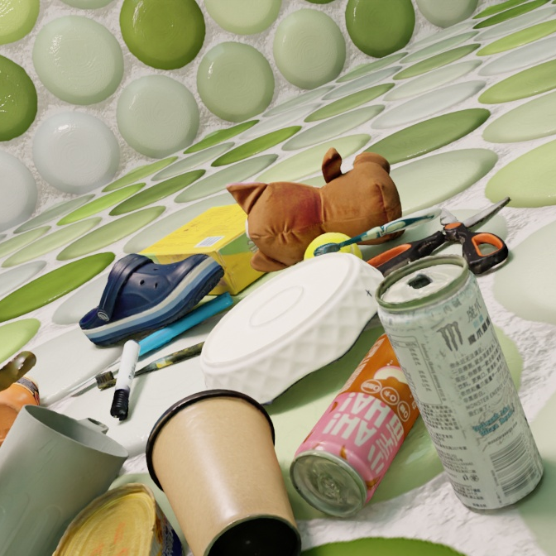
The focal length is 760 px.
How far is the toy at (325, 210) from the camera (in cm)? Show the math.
Endpoints: (247, 233), (392, 180)
True span ≈ 18.6 cm
Apparent span = √((392 − 247)² + (233 − 180)²) = 154 px
Depth = focal length × true span / apparent span = 760 × 18.6 / 154 = 91.8 cm
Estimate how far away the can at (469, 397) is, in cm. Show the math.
Endpoints: (414, 260), (503, 506)
True span ≈ 15.2 cm
Apparent span = √((503 − 414)² + (506 − 260)²) = 262 px
Depth = focal length × true span / apparent span = 760 × 15.2 / 262 = 44.1 cm
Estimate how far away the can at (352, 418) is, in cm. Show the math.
Endpoints: (401, 367), (304, 500)
True span ≈ 11.7 cm
Apparent span = √((401 − 304)² + (500 − 367)²) = 165 px
Depth = focal length × true span / apparent span = 760 × 11.7 / 165 = 53.9 cm
